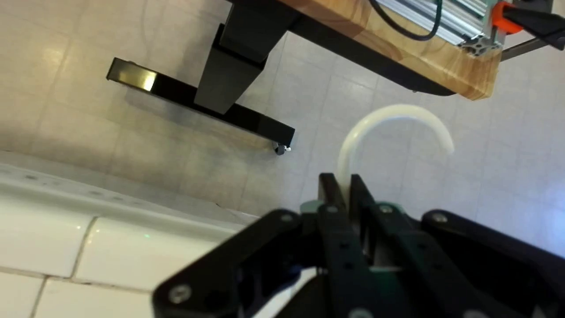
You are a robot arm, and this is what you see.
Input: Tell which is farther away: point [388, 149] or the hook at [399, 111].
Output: point [388, 149]
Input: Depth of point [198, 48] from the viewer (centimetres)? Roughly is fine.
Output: 121
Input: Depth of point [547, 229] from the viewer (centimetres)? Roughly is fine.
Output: 173
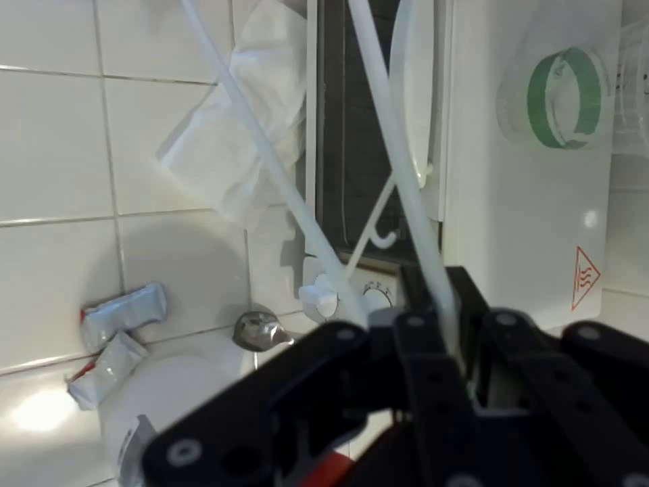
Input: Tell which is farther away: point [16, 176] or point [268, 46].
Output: point [268, 46]
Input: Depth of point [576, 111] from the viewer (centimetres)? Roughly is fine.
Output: 32
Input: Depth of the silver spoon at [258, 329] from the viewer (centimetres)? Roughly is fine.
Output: 46
